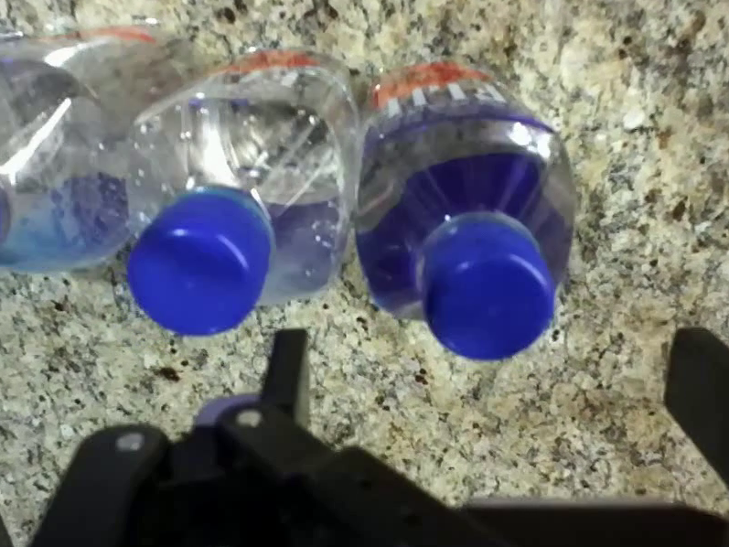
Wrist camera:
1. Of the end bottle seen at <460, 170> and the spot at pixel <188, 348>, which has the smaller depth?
the end bottle seen at <460, 170>
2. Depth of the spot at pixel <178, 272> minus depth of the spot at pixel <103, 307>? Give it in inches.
approximately -8.3 inches
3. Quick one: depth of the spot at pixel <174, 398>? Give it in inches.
approximately 15.0 inches
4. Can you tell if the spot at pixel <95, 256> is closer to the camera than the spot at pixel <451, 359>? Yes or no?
yes
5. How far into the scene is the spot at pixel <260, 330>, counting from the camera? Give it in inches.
approximately 14.3 inches
